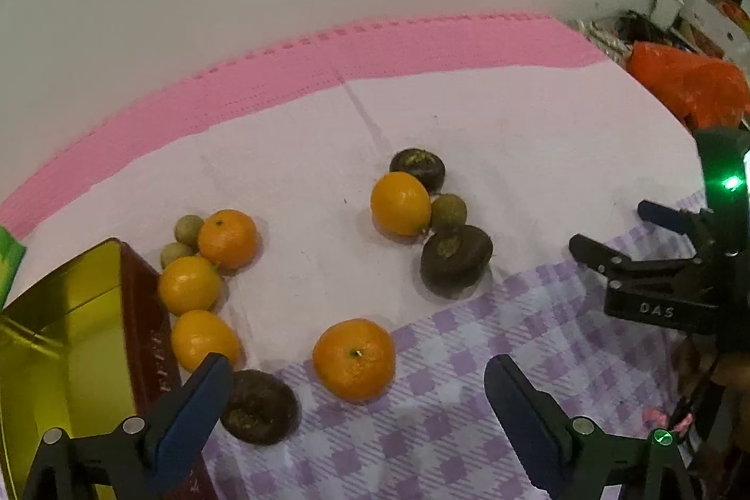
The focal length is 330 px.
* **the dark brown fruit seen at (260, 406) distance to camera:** 15.4 centimetres
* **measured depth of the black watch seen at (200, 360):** not in this picture
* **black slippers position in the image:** not visible
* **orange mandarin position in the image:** (354, 360)
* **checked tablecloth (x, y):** (410, 478)
